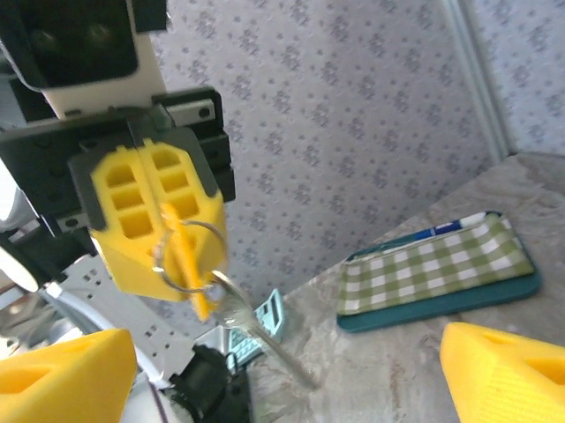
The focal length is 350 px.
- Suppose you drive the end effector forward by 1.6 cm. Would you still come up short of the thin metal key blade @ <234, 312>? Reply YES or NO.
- YES
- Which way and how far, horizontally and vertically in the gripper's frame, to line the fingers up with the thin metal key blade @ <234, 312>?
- It's 21 mm to the left and 25 mm down.
